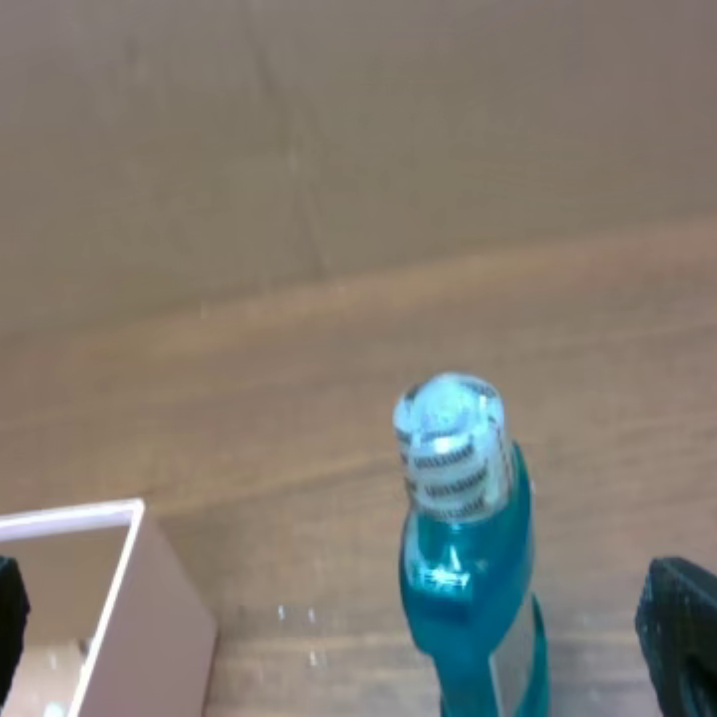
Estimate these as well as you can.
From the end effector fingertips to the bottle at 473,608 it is 10.5 cm.
